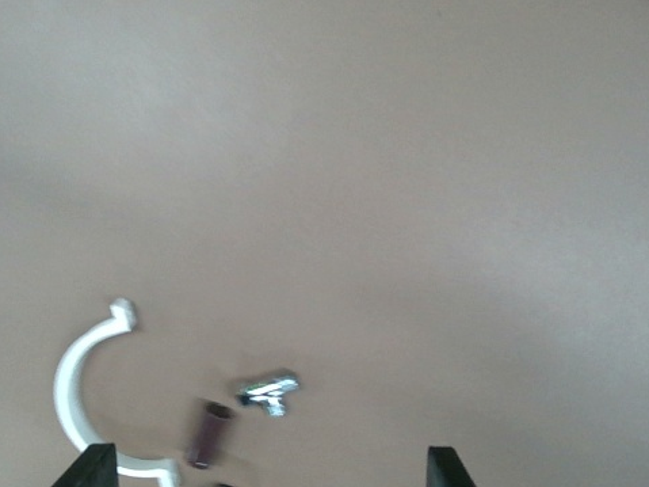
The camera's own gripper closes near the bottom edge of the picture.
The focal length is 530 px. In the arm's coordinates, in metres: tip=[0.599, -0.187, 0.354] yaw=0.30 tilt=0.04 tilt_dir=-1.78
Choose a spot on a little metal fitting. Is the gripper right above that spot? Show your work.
Little metal fitting: at (266, 392)
Going straight down, the gripper lands at: (301, 296)
Gap right in the picture ≈ -0.036 m
Gap up in the picture ≈ -0.093 m
Picture right, in the arm's axes = (cos(yaw), sin(yaw)) = (cos(0.30), sin(0.30)) = (0.955, 0.296)
Picture up, in the arm's axes = (-sin(yaw), cos(yaw)) = (-0.296, 0.955)
Move = gap right × picture right + gap up × picture up = -0.036 × (0.955, 0.296) + (-0.093) × (-0.296, 0.955) = (-0.007, -0.099) m
Target = tip + move = (0.599, -0.187) + (-0.007, -0.099) = (0.592, -0.286) m
Length of the move = √((-0.007)² + (-0.099)²) = 0.099 m
Lined up (within 0.02 m)? 0.099 ≥ 0.02, so no
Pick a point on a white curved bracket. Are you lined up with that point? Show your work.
White curved bracket: at (79, 430)
Going straight down, the gripper lands at: (301, 296)
Gap right in the picture ≈ -0.230 m
Gap up in the picture ≈ -0.135 m
Picture right, in the arm's axes = (cos(yaw), sin(yaw)) = (cos(0.30), sin(0.30)) = (0.955, 0.296)
Picture up, in the arm's axes = (-sin(yaw), cos(yaw)) = (-0.296, 0.955)
Move = gap right × picture right + gap up × picture up = -0.230 × (0.955, 0.296) + (-0.135) × (-0.296, 0.955) = (-0.180, -0.197) m
Target = tip + move = (0.599, -0.187) + (-0.180, -0.197) = (0.419, -0.384) m
Length of the move = √((-0.180)² + (-0.197)²) = 0.267 m
Lined up (within 0.02 m)? 0.267 ≥ 0.02, so no
